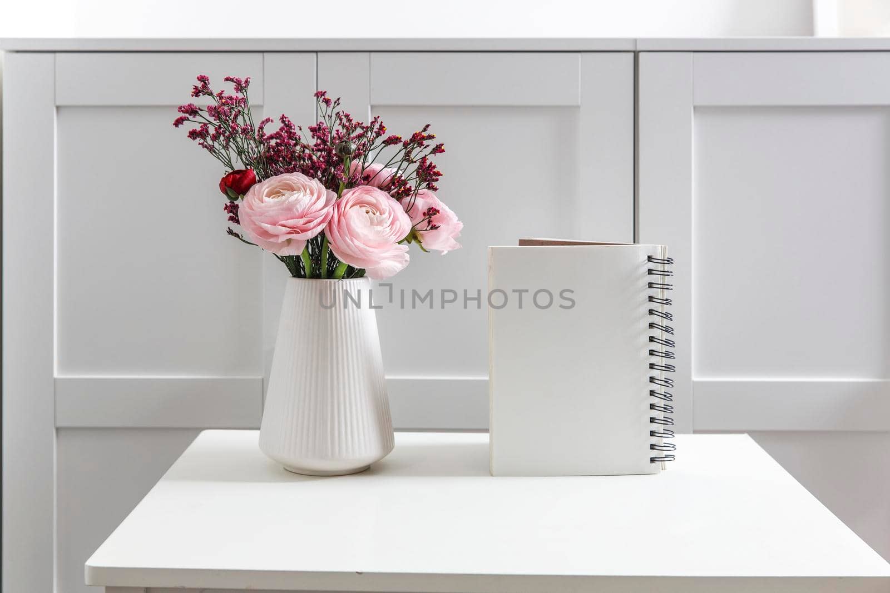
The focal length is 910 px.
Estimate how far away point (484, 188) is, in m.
1.097
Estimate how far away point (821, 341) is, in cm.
109.8
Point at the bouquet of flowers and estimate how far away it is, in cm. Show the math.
Pixel: (323, 187)
Edge pixels: (173, 123), (459, 245)
Size in the image = √((459 − 173)² + (245 − 123)²) = 311 px
Real size ≈ 27.0 cm
Distance from the camera = focal length × real size ÷ size in the image = 910 × 27.0 ÷ 311 = 79.0 cm
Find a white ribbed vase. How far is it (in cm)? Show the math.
Pixel: (326, 382)
Edge pixels: (326, 474), (327, 280)
Size in the image = √((327 − 326)² + (474 − 280)²) = 194 px
Real size ≈ 17.1 cm
Distance from the camera = focal length × real size ÷ size in the image = 910 × 17.1 ÷ 194 = 80.2 cm
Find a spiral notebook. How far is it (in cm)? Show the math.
Pixel: (579, 358)
Edge pixels: (578, 241), (581, 474)
Size in the image = √((581 − 578)² + (474 − 241)²) = 233 px
Real size ≈ 20.9 cm
Distance from the camera = focal length × real size ÷ size in the image = 910 × 20.9 ÷ 233 = 81.6 cm
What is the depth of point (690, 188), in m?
1.087
